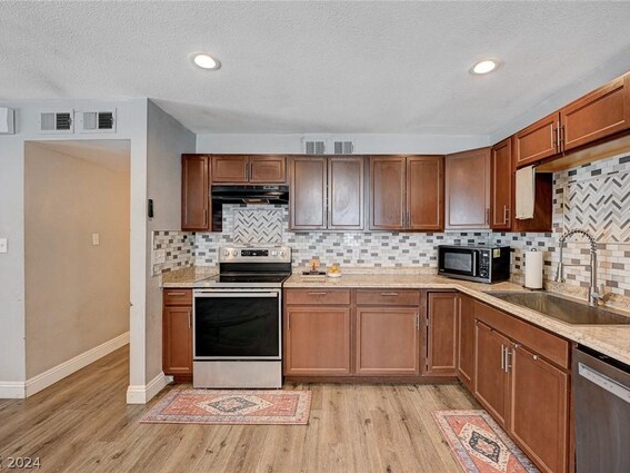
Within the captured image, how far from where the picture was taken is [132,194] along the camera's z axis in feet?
8.42

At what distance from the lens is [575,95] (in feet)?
6.98

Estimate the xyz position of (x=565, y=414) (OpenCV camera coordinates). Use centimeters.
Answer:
(123, 87, 144)

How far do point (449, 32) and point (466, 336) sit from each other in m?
2.24

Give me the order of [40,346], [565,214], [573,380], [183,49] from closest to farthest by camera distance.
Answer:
[573,380], [183,49], [565,214], [40,346]

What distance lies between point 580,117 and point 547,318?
117 centimetres

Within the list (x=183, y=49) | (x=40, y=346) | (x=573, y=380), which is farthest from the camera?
(x=40, y=346)

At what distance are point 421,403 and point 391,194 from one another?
1930 millimetres

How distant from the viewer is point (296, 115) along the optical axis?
286 centimetres

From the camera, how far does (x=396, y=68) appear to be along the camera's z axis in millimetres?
1999

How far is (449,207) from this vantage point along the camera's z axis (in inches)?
119

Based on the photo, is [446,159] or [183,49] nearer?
[183,49]

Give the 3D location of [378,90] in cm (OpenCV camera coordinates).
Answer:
(49, -113, 233)

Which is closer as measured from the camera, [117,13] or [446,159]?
[117,13]

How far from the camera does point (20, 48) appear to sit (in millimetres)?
1922

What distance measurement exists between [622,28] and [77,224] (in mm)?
4507

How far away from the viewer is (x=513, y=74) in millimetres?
2031

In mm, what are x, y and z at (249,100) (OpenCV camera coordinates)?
(-543, -1134, 2563)

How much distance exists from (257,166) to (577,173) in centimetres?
274

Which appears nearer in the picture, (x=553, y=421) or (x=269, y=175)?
(x=553, y=421)

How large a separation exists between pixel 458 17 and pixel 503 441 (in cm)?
258

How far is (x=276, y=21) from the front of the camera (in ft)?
5.19

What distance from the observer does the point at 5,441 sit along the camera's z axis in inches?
83.9
